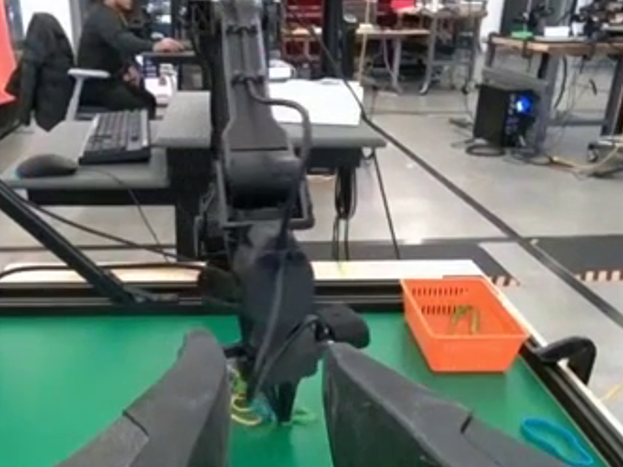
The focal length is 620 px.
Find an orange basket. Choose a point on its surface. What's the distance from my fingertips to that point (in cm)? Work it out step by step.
Where the fingertips would meet: pixel (282, 364), depth ≈ 10.9 cm
Orange basket: pixel (456, 309), depth ≈ 81.4 cm
Ahead = object depth - fingertip depth = 81.4 - 10.9 = 70.5 cm
Right of the fingertips ≈ 30.0 cm
Down from the fingertips ≈ 4.8 cm
Total distance = √(ahead² + right² + down²) = √(70.5² + 30.0² + 4.8²) = 76.8 cm
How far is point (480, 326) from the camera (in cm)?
78.7
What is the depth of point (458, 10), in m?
4.811
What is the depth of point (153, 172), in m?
1.218
